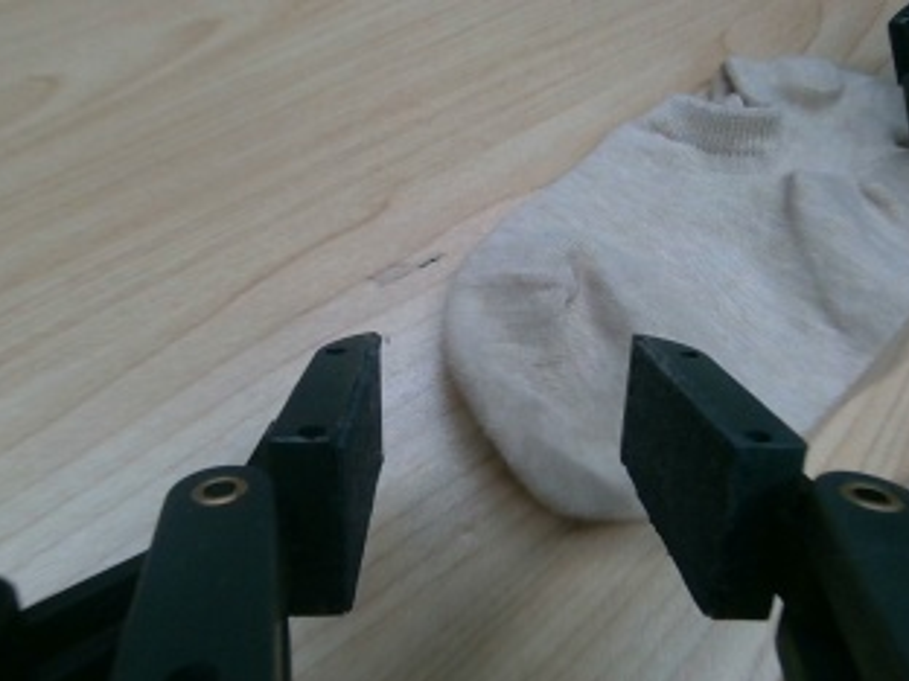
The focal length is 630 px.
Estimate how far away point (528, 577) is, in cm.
11.5
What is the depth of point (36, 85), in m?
0.18
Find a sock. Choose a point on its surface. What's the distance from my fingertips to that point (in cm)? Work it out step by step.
Where the fingertips would meet: pixel (497, 391), depth ≈ 11.4 cm
Sock: pixel (753, 231), depth ≈ 16.2 cm
Forward = object depth - fingertip depth = 16.2 - 11.4 = 4.8 cm
Right of the fingertips ≈ 7.0 cm
Down from the fingertips ≈ -3.8 cm
Straight-line distance = √(forward² + right² + down²) = √(4.8² + 7.0² + (-3.8)²) = 9.3 cm
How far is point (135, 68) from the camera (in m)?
0.18
